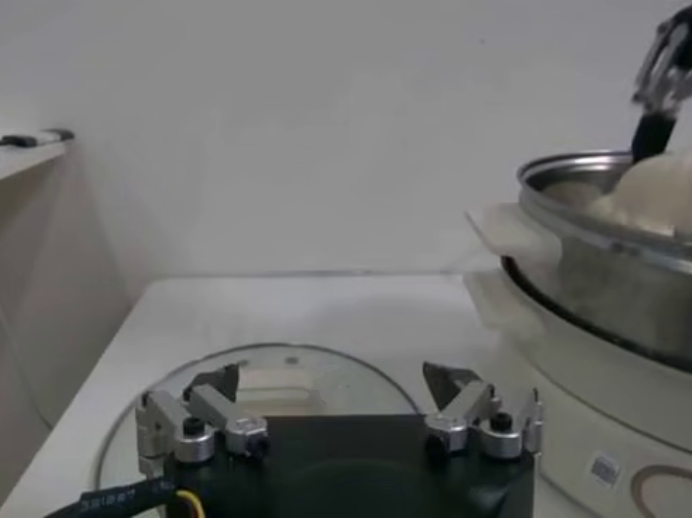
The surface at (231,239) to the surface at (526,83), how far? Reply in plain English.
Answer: 0.456 meters or so.
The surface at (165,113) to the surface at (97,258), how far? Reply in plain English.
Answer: 0.246 meters or so.
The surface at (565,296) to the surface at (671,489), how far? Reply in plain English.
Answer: 0.131 meters or so.
